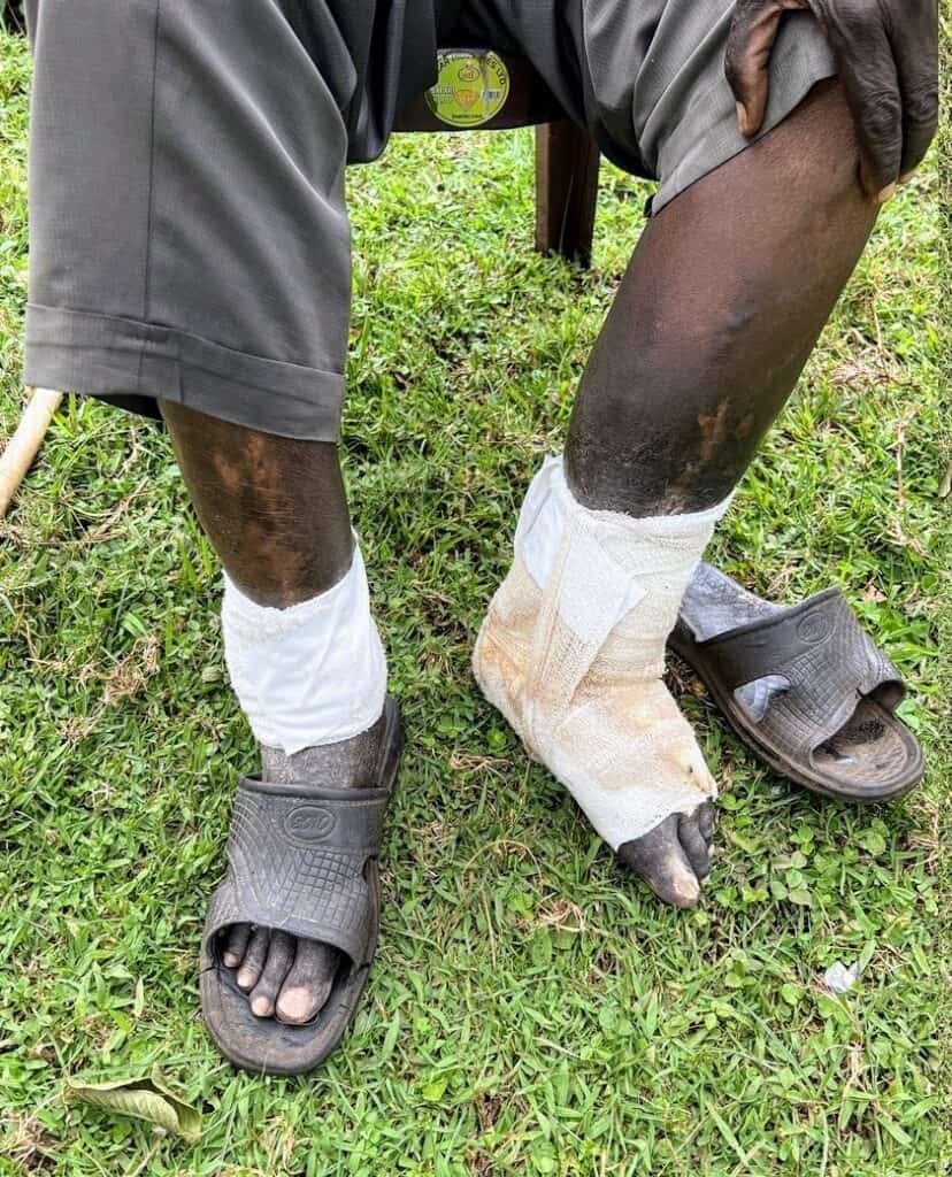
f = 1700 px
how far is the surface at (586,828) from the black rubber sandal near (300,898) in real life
19.8 cm
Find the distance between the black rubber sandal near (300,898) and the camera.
102.7 cm
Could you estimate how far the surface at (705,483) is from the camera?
93.5 cm
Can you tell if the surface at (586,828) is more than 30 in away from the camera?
Yes
